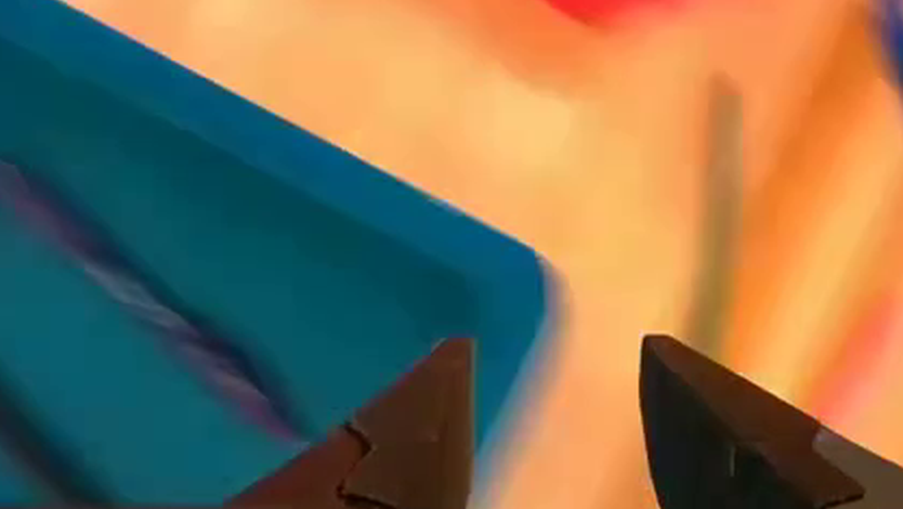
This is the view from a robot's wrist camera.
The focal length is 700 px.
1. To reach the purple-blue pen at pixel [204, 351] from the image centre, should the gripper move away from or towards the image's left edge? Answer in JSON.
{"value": "towards"}
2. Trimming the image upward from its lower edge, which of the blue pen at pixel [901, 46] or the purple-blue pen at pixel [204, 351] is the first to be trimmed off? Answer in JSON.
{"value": "the purple-blue pen"}
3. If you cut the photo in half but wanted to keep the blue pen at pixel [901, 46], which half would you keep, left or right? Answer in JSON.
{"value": "right"}
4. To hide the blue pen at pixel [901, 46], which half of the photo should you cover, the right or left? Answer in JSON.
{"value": "right"}
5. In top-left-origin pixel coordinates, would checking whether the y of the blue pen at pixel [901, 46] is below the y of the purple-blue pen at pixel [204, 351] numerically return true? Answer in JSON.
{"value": "yes"}
